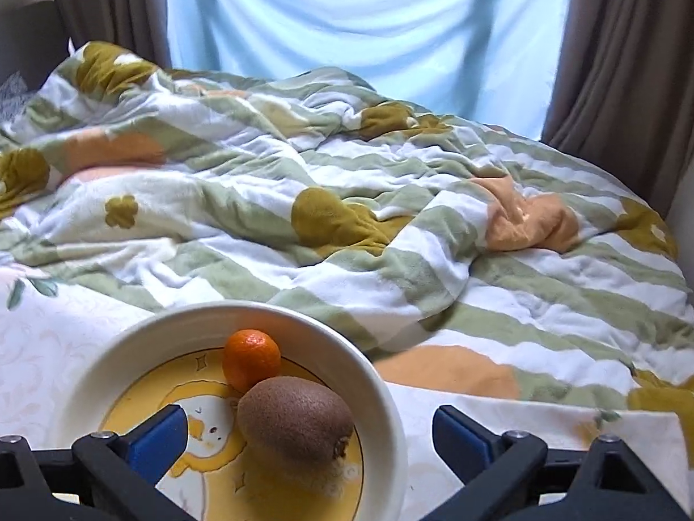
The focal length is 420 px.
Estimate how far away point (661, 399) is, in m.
0.366
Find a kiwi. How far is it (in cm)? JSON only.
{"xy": [295, 418], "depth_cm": 20.5}
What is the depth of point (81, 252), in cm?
62.6
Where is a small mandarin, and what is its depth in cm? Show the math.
Location: (251, 358)
Opposite edges: (223, 370), (276, 343)
Apparent size = sqrt((276 - 223)^2 + (370 - 343)^2) = 59 px
Physical size: about 3.6 cm
Depth = focal length * physical size / apparent size = 420 * 3.6 / 59 = 25.6 cm
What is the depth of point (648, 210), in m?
0.745
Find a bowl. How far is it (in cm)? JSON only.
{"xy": [375, 393], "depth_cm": 22.6}
